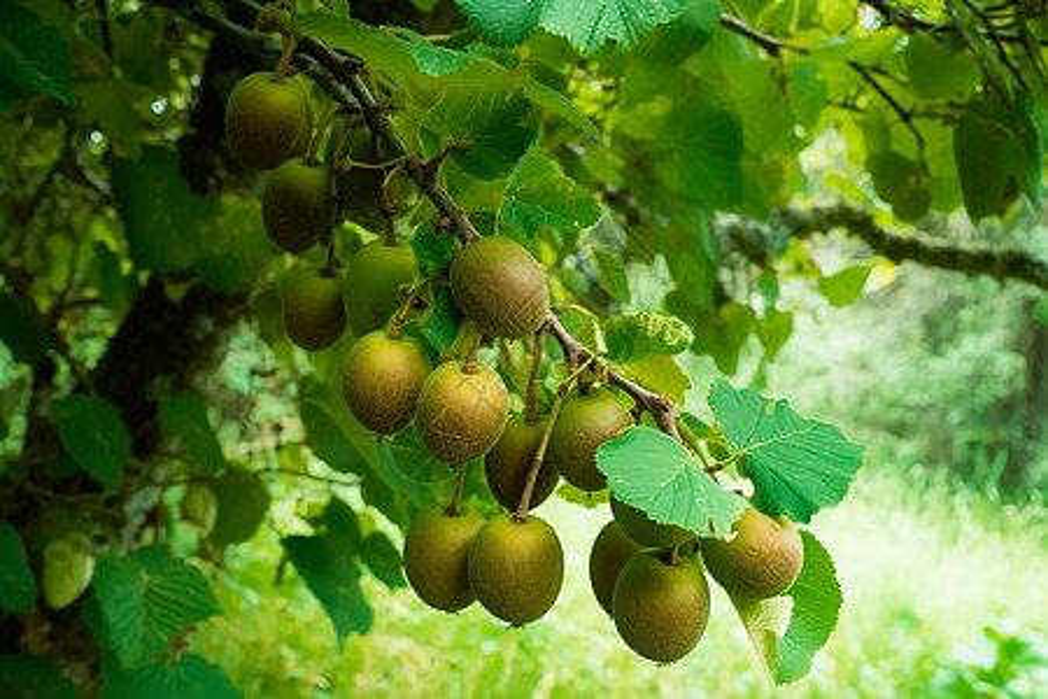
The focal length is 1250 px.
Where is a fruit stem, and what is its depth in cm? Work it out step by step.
Position in the image: (539, 455)
Edge pixels: (518, 523), (567, 380)
Apparent size = √((567 - 518)² + (523 - 380)²) = 151 px
Real size ≈ 7.5 cm
Depth = focal length × real size / apparent size = 1250 × 7.5 / 151 = 62.1 cm
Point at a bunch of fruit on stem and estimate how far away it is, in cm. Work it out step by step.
Position in the image: (483, 404)
Edge pixels: (227, 110), (692, 646)
Apparent size = √((692 - 227)² + (646 - 110)²) = 710 px
Real size ≈ 35.7 cm
Depth = focal length × real size / apparent size = 1250 × 35.7 / 710 = 62.9 cm
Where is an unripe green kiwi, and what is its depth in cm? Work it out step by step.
Position in the image: (518, 569)
Edge pixels: (511, 516), (520, 625)
Apparent size = √((520 - 511)² + (625 - 516)²) = 109 px
Real size ≈ 5.5 cm
Depth = focal length × real size / apparent size = 1250 × 5.5 / 109 = 63.1 cm
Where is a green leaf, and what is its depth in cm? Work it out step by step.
Position in the image: (786, 453)
Edge pixels: (711, 390), (841, 499)
Apparent size = √((841 - 711)² + (499 - 390)²) = 170 px
Real size ≈ 8.3 cm
Depth = focal length × real size / apparent size = 1250 × 8.3 / 170 = 61.0 cm
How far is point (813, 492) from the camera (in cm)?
58.9
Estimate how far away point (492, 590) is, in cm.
61.5
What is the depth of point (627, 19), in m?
0.649
